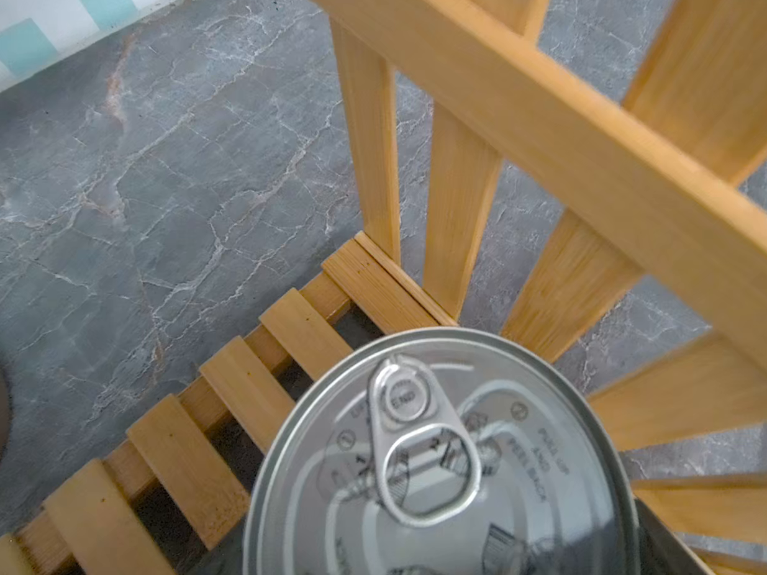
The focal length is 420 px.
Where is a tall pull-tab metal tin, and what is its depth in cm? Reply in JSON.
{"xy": [441, 532], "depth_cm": 8.0}
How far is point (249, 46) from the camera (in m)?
0.27
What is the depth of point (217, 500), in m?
0.15
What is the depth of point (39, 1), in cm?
26.3
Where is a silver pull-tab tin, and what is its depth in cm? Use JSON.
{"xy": [412, 410], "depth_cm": 8.7}
